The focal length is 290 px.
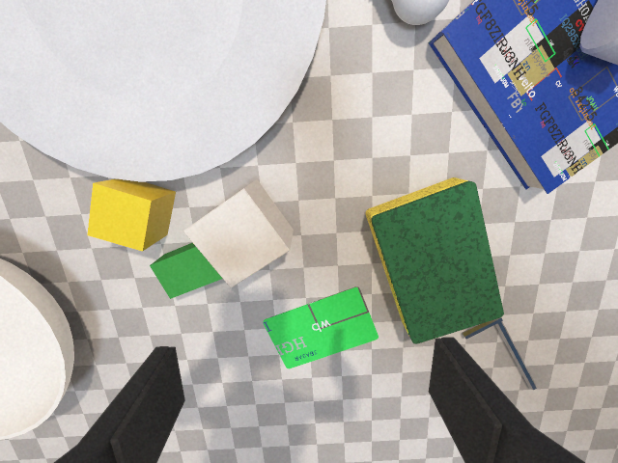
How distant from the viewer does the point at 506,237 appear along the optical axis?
0.728 feet

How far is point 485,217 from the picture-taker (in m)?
0.22

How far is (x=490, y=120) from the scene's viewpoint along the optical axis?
7.49 inches

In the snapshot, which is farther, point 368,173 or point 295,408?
point 295,408

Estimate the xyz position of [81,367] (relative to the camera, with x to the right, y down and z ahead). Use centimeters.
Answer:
(-20.1, 12.0, 25.5)

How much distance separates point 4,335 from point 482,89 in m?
0.40

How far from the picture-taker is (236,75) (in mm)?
181

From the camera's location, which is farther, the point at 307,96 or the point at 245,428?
the point at 245,428

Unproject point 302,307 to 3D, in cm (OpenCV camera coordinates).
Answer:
(-0.5, 6.2, 23.8)

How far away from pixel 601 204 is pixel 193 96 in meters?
0.30

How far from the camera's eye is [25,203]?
0.695 feet

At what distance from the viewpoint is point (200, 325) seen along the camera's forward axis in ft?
0.80

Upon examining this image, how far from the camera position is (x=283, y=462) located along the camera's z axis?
0.29 meters

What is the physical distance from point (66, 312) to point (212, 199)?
0.528 ft

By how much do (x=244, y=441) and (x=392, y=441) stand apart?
14.4 cm

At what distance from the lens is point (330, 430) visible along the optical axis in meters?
0.28

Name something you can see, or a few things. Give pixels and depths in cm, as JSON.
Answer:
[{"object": "sponge", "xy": [437, 258], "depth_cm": 19.8}, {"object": "cube", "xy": [242, 234], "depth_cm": 17.2}, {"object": "card", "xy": [322, 328], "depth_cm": 24.4}, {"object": "hex key", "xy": [509, 344], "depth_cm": 24.4}, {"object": "block", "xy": [183, 270], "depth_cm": 20.4}]

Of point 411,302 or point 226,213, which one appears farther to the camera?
point 411,302
